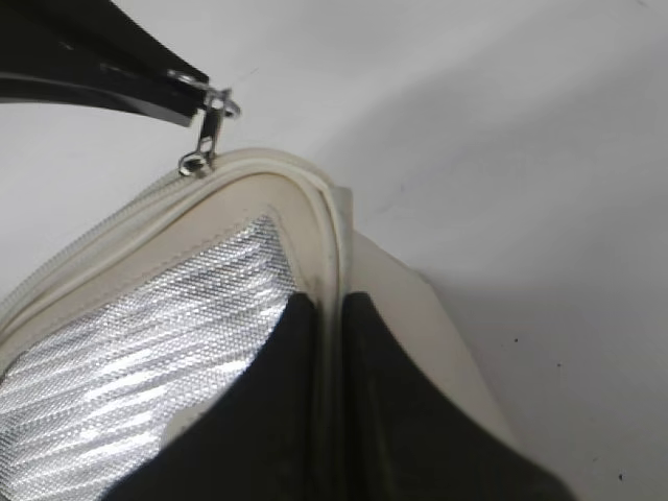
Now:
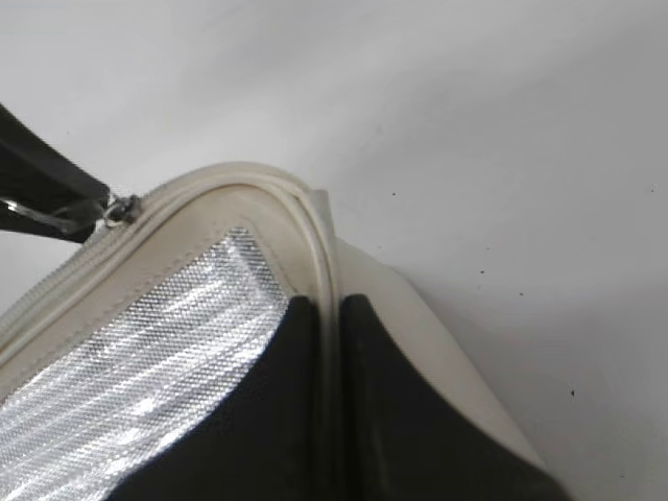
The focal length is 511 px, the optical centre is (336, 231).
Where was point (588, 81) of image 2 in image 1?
[592, 120]
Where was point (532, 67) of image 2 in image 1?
[536, 106]
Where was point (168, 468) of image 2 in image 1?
on the gripper
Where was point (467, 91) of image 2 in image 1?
[470, 131]
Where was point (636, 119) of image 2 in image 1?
[643, 157]
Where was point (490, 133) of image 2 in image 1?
[494, 172]
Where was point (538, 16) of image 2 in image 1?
[539, 57]
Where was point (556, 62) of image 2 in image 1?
[560, 101]
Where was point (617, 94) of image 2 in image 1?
[622, 132]
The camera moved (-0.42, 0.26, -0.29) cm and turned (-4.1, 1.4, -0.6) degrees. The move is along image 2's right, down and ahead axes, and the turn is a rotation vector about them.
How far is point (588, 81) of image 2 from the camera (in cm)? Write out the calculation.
Same point in image 1: (592, 120)
Lens distortion: small
With the camera's turn undone = (592, 120) rotated by (4.1, -1.4, 0.6) degrees = (582, 85)
Parallax in x = 582 - 588 = -6 px, too small to triangulate
Estimated depth ≈ 25.3 cm
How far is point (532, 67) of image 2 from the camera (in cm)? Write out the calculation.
Same point in image 1: (536, 106)
Lens distortion: small
With the camera's turn undone = (536, 106) rotated by (4.1, -1.4, 0.6) degrees = (527, 70)
Parallax in x = 527 - 532 = -5 px, too small to triangulate
Estimated depth ≈ 26.7 cm
